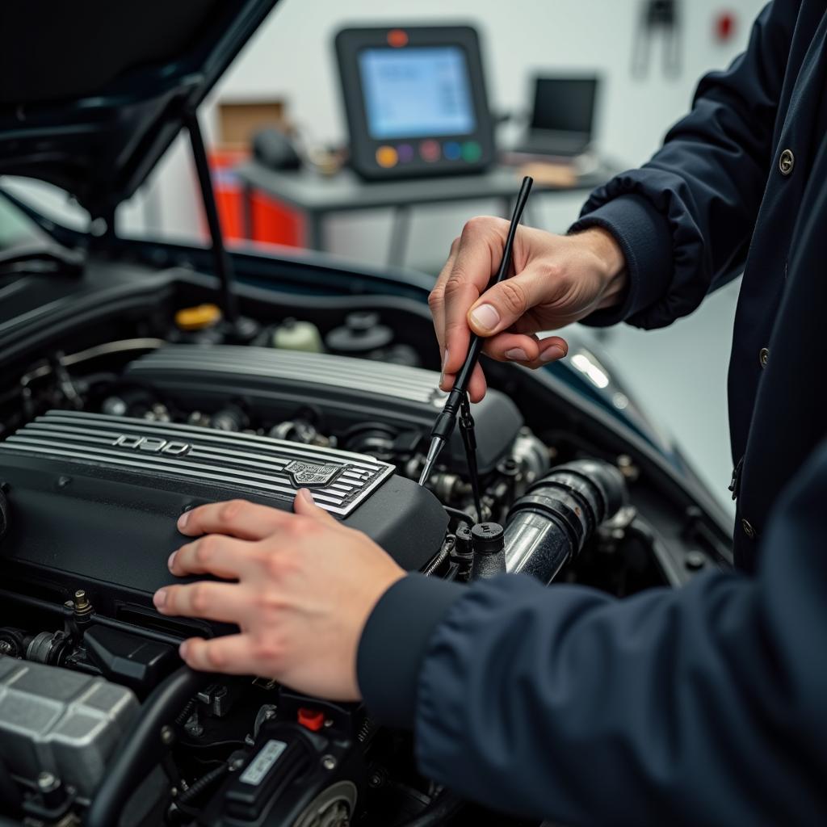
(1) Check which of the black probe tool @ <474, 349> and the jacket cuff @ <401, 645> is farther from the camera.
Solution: The black probe tool
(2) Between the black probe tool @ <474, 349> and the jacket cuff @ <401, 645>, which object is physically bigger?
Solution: The black probe tool
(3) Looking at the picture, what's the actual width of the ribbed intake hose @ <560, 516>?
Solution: 66 mm
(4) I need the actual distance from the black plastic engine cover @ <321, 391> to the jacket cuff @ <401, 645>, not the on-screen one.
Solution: 453 mm
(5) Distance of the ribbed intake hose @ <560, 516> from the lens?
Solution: 1150 mm
